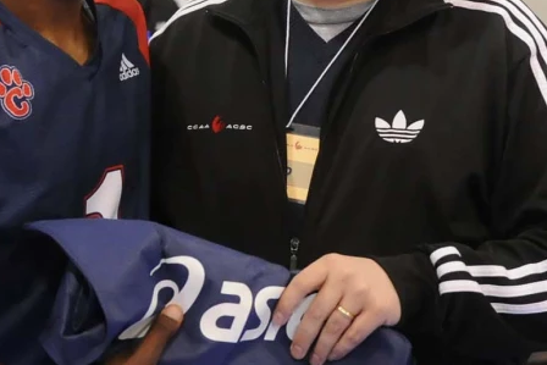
Question: I want to know how far the id badge at (300, 160) is from the camera. (Unit: cm) Tell me briefly.
Answer: It's about 167 cm away.

Question: Check the length of the id badge at (300, 160). (Unit: cm) Tell me briefly.
Answer: Approximately 9 cm.

